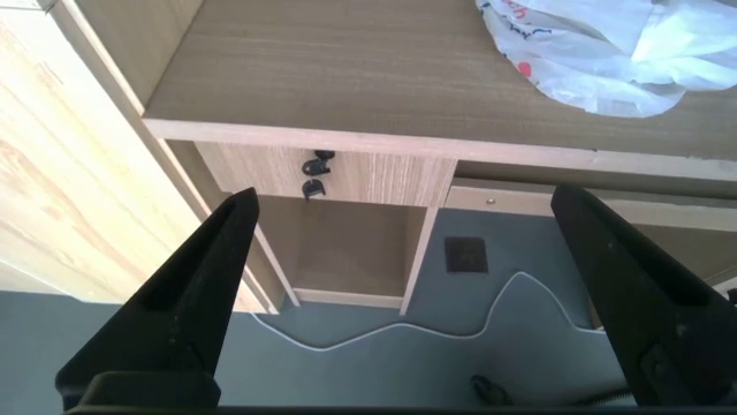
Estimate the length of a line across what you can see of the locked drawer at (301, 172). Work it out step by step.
True size: about 29.2 cm
Opposite edges: (207, 166), (449, 183)
Size in pixels = sqrt((449 - 207)^2 + (183 - 166)^2) = 243 px
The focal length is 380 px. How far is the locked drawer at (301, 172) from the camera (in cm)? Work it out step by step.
Distance from the camera = focal length * true size / size in pixels = 380 * 29.2 / 243 = 45.7 cm
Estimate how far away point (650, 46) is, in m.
0.332
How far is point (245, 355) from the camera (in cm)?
94.9
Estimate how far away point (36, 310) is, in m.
0.982
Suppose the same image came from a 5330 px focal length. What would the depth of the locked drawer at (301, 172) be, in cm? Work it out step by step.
Distance from the camera = focal length * true size / size in pixels = 5330 * 29.2 / 243 = 640.5 cm
